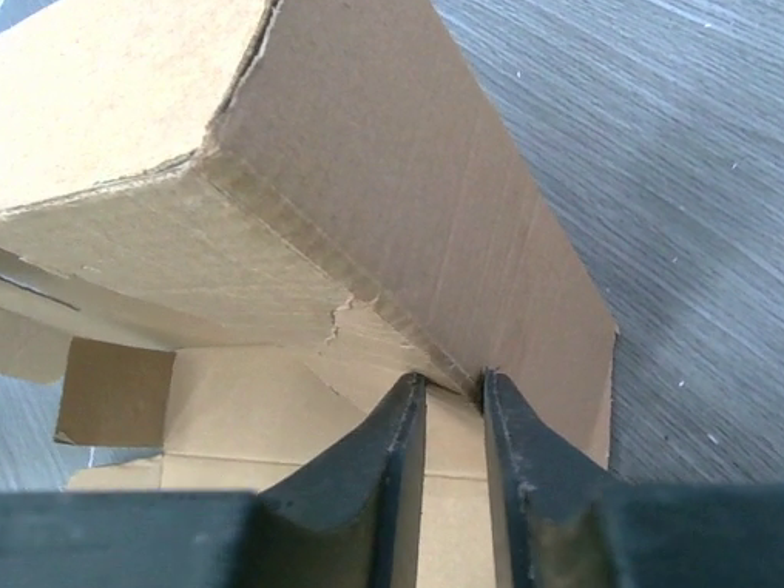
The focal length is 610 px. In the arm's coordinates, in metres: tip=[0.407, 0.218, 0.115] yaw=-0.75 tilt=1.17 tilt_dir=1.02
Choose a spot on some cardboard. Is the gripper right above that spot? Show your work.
Cardboard: pixel (243, 144)
Going straight down, the gripper lands at: (450, 382)
Offset right in the image ≈ 0.010 m, after correcting for the viewing angle (in raw pixels, the point is left of the landing spot)
Offset up in the image ≈ 0.020 m
Image right, in the arm's axes = (cos(yaw), sin(yaw)) = (cos(-0.75), sin(-0.75)) = (0.732, -0.682)
Image up, in the arm's axes = (-sin(yaw), cos(yaw)) = (0.682, 0.732)
Move = offset right × image right + offset up × image up = 0.010 × (0.732, -0.682) + 0.020 × (0.682, 0.732) = (0.021, 0.008) m
Target = tip + move = (0.407, 0.218) + (0.021, 0.008) = (0.428, 0.226) m
Length of the move = √(0.021² + 0.008²) = 0.022 m
Lined up (within 0.02 m)? 0.022 ≥ 0.02, so no
